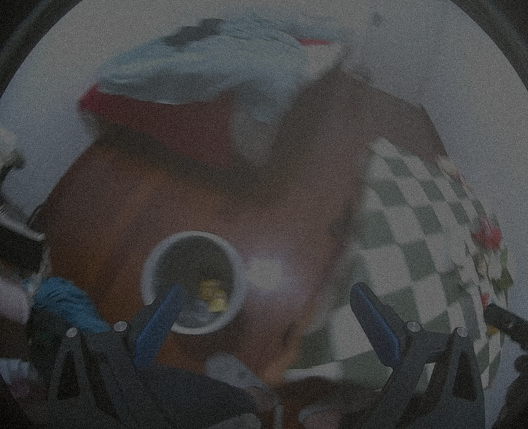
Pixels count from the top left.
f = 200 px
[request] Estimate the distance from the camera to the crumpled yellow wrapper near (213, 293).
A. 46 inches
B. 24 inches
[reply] B
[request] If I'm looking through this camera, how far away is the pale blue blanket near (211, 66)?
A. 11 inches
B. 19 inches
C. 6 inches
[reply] B
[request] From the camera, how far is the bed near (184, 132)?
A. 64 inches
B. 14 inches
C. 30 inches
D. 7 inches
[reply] C
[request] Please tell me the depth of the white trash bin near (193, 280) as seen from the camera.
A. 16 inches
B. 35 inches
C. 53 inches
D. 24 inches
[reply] D
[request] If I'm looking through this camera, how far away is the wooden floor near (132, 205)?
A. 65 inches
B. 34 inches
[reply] B
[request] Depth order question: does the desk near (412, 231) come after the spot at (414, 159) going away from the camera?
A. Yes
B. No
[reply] B
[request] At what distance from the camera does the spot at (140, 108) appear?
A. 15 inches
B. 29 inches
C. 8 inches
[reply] B
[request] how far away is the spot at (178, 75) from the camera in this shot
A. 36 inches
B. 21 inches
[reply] B
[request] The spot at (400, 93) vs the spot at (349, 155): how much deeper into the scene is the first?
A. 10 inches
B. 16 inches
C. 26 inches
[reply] C
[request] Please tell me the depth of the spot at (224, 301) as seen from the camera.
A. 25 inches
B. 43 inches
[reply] A
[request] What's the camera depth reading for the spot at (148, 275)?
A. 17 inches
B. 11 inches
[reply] A
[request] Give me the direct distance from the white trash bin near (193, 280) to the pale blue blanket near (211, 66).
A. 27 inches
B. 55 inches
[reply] A
